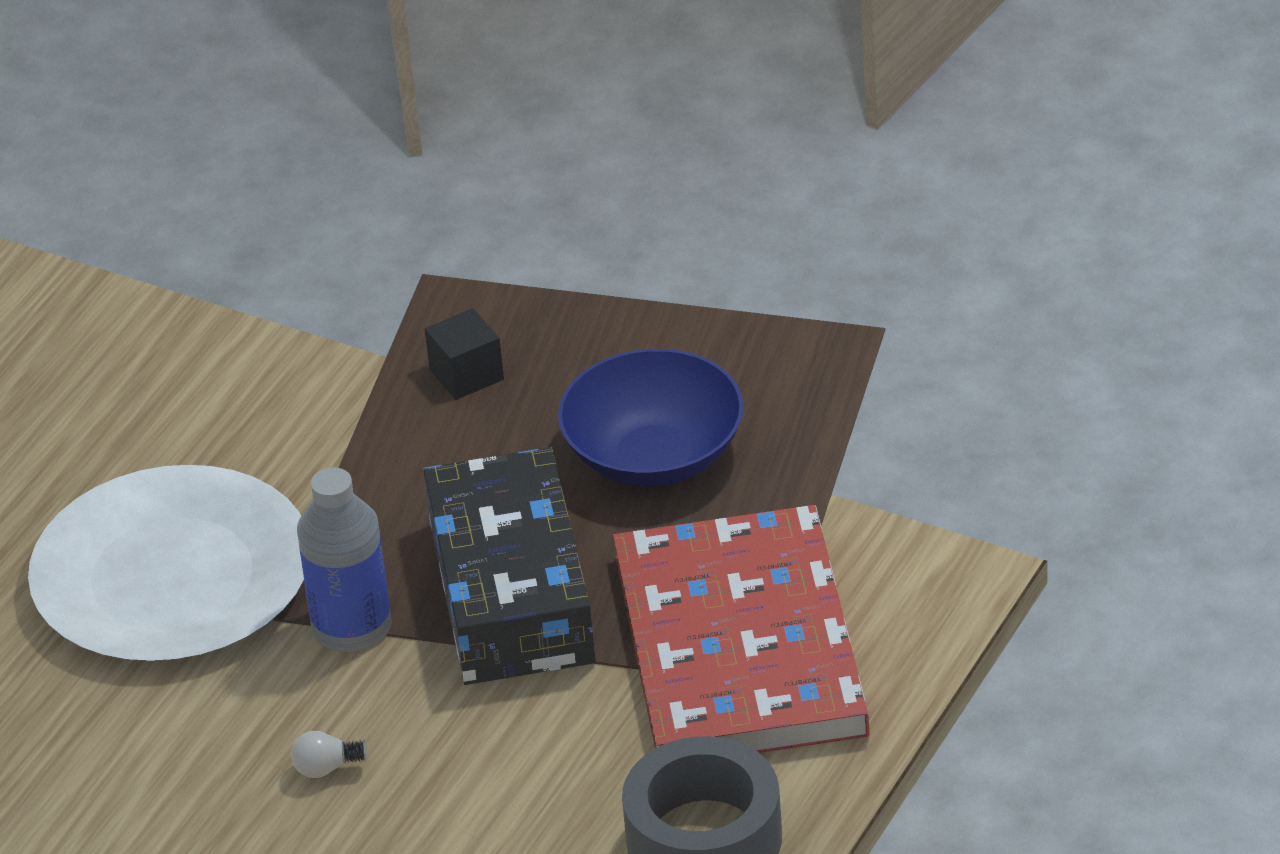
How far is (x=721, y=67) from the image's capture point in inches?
211.24

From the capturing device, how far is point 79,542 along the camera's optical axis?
12.943 ft

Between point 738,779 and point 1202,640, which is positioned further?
point 1202,640

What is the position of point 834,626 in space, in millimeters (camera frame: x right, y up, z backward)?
(144, -148, -3804)

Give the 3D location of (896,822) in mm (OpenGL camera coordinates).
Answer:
(227, -350, -4545)

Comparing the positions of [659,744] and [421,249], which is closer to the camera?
[659,744]

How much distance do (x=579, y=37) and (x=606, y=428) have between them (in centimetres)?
147.3

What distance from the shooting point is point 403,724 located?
3794mm

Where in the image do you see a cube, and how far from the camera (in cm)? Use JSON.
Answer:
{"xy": [464, 354], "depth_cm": 403.1}

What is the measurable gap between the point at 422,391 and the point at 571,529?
0.270 meters

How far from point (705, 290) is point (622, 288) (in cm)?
8.3

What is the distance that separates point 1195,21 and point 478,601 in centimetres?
181.2

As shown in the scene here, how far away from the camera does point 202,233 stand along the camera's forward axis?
521.8 centimetres

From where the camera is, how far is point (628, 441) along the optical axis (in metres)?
4.000

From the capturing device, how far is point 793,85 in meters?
5.335

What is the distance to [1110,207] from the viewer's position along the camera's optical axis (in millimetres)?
5156

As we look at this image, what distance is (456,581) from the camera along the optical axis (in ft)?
12.510

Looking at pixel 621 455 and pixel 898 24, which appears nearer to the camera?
pixel 621 455

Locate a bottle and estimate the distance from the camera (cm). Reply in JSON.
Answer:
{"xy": [343, 566], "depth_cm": 379.2}
